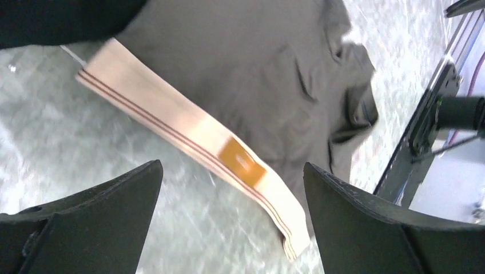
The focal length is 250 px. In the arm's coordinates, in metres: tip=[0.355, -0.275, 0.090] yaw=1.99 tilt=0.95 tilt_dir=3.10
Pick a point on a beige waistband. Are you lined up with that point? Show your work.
Beige waistband: at (115, 74)
Going straight down, the gripper lands at: (190, 153)
Error right in the image: about -0.057 m
Error up in the image: about 0.059 m
Image right, in the arm's axes = (cos(yaw), sin(yaw)) = (cos(1.99), sin(1.99)) = (-0.407, 0.913)
Image up, in the arm's axes = (-sin(yaw), cos(yaw)) = (-0.913, -0.407)
Move = error right * image right + error up * image up = -0.057 * (-0.407, 0.913) + 0.059 * (-0.913, -0.407) = (-0.031, -0.076) m
Target = tip + move = (0.355, -0.275) + (-0.031, -0.076) = (0.324, -0.351) m
Distance to move = sqrt((-0.031)^2 + (-0.076)^2) = 0.082 m
Lined up (within 0.02 m)? 0.082 >= 0.02, so no
